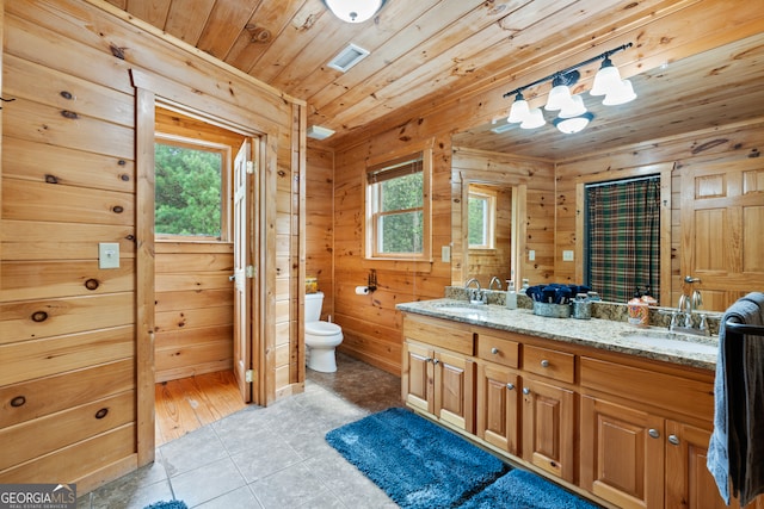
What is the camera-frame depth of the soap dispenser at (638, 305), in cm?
178.2
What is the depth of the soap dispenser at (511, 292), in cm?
234.2
